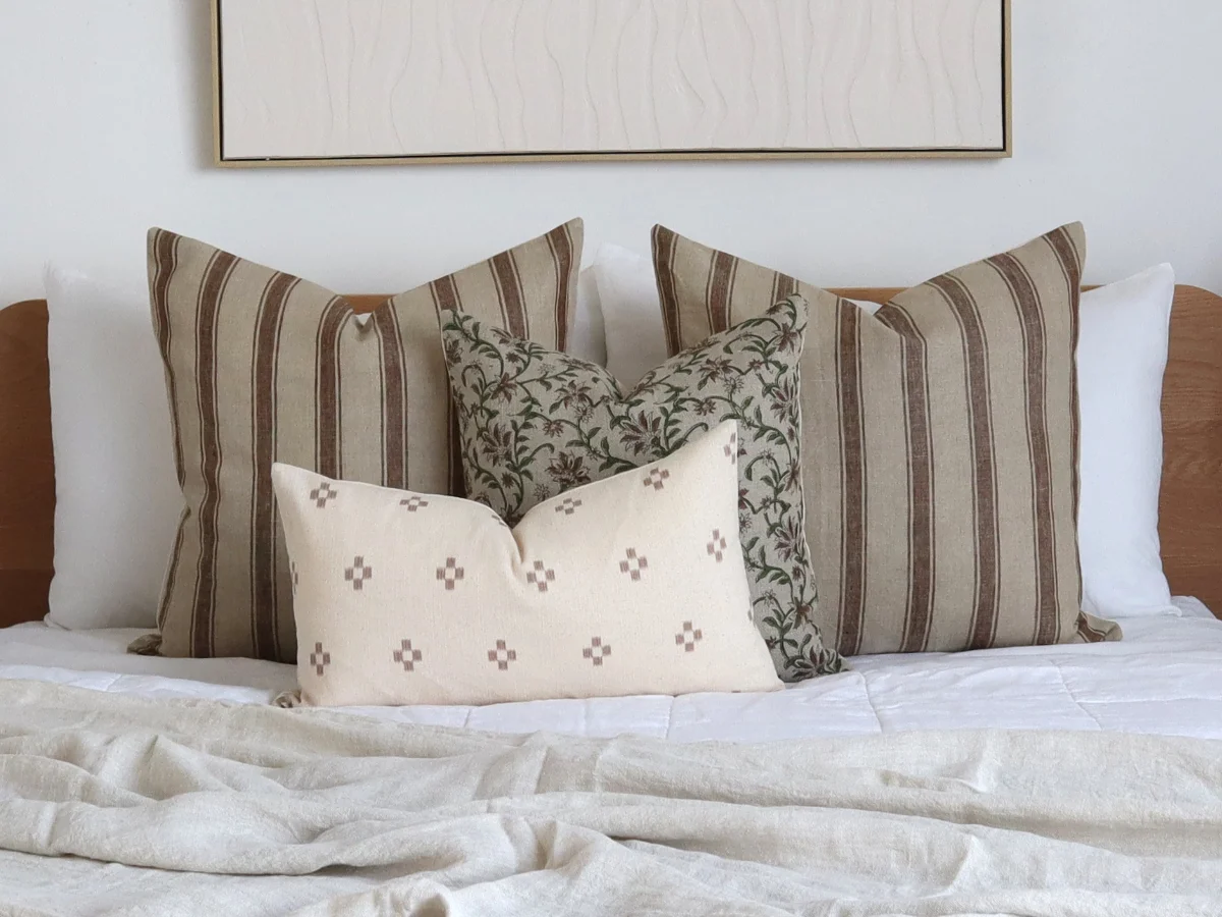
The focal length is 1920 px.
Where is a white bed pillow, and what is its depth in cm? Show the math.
Pixel: (1102, 411)
Endpoints: (599, 279), (1161, 460)
Size in the image = √((1161 - 599)² + (460 - 279)²) = 590 px
Real size ≈ 80.0 cm
Distance = focal length · real size / size in the image = 1920 · 80.0 / 590 = 260.3 cm
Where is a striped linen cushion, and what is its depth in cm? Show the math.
Pixel: (929, 444)
Endpoints: (661, 227), (1043, 642)
Size in the image = √((1043 - 661)² + (642 - 227)²) = 564 px
Real size ≈ 70.9 cm
Distance = focal length · real size / size in the image = 1920 · 70.9 / 564 = 241.4 cm
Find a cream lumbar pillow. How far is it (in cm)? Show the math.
Pixel: (525, 591)
Endpoints: (294, 598), (745, 583)
Size in the image = √((745 - 294)² + (598 - 583)²) = 451 px
Real size ≈ 50.7 cm
Distance = focal length · real size / size in the image = 1920 · 50.7 / 451 = 215.8 cm
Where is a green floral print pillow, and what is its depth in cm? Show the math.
Pixel: (643, 426)
Endpoints: (445, 348), (804, 518)
Size in the image = √((804 - 445)² + (518 - 348)²) = 397 px
Real size ≈ 48.0 cm
Distance = focal length · real size / size in the image = 1920 · 48.0 / 397 = 232.1 cm
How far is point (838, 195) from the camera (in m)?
2.908
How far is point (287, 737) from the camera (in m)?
1.985
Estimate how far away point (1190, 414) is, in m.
2.805
